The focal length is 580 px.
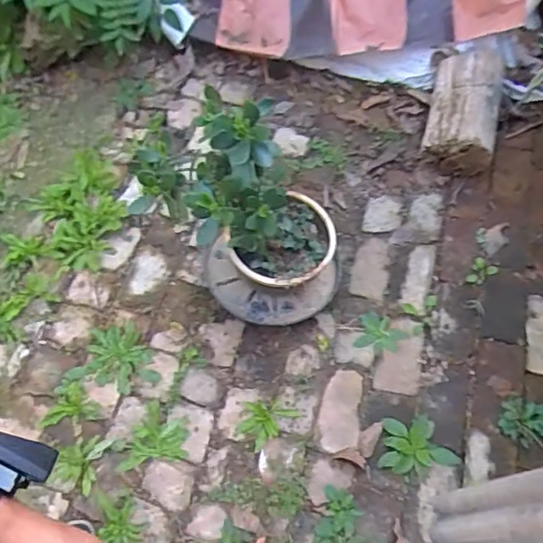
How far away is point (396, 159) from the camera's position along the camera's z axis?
1886 mm

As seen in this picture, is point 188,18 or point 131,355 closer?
point 131,355

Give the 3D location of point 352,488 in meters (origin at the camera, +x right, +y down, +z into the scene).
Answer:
(0.184, 0.498, 1.318)

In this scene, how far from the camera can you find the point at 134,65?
2025 millimetres

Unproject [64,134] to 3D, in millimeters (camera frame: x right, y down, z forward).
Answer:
(-653, -432, 1811)

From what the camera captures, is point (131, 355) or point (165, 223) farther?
point (165, 223)

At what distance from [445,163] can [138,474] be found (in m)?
1.262

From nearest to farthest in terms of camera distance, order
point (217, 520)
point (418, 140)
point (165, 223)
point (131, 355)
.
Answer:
point (217, 520), point (131, 355), point (165, 223), point (418, 140)

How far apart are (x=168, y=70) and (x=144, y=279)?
0.834 metres

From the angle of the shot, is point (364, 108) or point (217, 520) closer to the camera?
point (217, 520)

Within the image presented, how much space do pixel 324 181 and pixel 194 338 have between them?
711mm

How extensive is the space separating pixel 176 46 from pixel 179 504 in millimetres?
1497

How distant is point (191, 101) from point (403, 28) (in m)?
0.759

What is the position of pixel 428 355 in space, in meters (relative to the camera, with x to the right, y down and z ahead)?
(0.408, 0.218, 1.499)

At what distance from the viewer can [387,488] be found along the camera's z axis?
132.1 cm

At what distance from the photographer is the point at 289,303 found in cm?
150.6

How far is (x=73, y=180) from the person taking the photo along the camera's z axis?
169.2 centimetres

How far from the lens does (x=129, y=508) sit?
127.7 cm

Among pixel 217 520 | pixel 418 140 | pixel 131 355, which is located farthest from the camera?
pixel 418 140

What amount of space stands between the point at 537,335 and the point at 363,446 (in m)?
0.546

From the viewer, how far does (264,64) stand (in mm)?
2074

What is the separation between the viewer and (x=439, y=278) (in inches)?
64.42

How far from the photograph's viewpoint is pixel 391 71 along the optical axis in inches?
82.43
